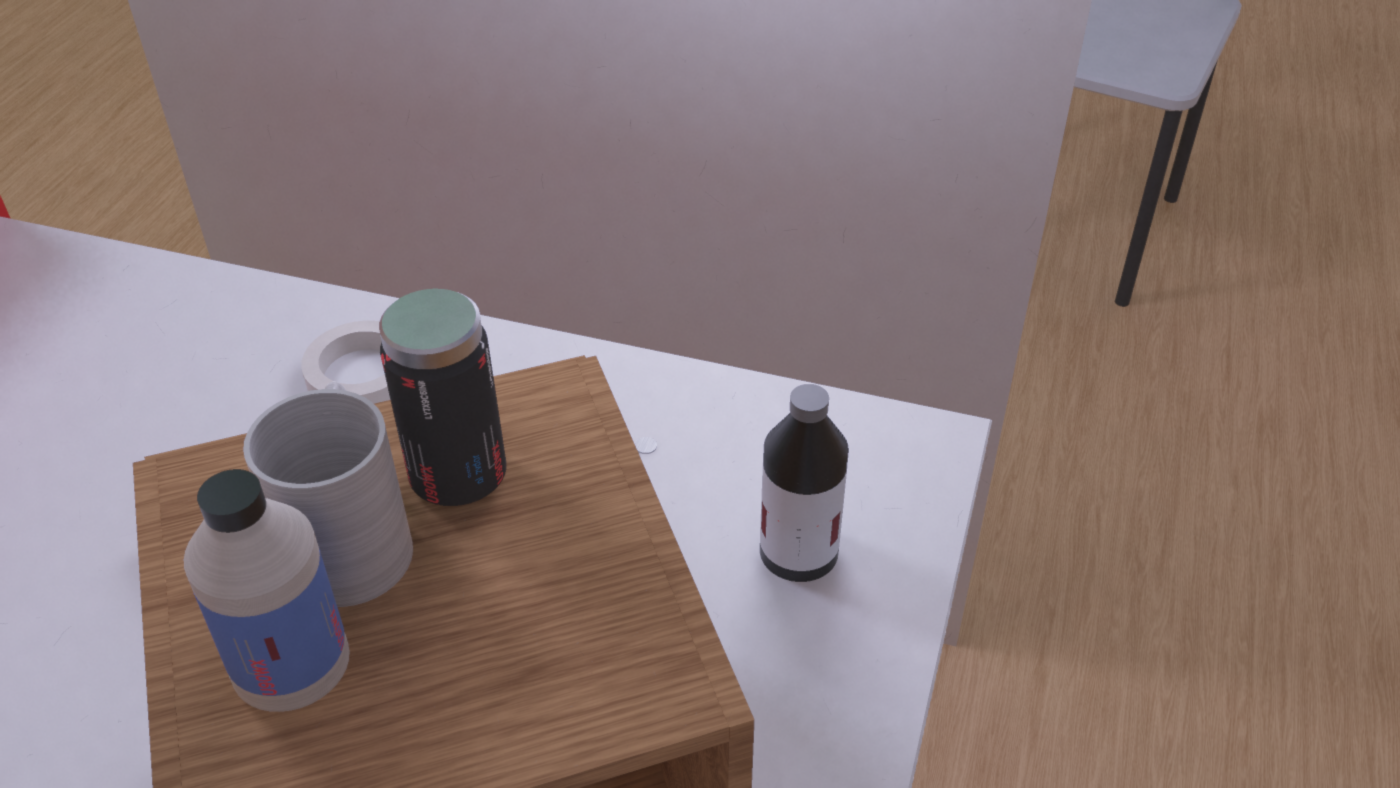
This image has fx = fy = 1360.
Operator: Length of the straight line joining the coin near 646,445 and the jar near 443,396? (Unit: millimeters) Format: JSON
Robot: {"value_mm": 499}
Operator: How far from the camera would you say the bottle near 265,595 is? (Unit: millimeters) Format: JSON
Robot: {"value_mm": 669}
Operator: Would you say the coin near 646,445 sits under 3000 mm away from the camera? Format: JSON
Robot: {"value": true}
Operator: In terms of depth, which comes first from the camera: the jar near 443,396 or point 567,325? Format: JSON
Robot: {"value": "jar near 443,396"}
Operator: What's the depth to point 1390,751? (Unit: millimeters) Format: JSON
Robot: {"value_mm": 1908}
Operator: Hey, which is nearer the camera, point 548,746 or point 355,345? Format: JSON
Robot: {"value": "point 548,746"}
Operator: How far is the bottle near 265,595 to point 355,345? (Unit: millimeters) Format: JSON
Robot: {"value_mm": 709}
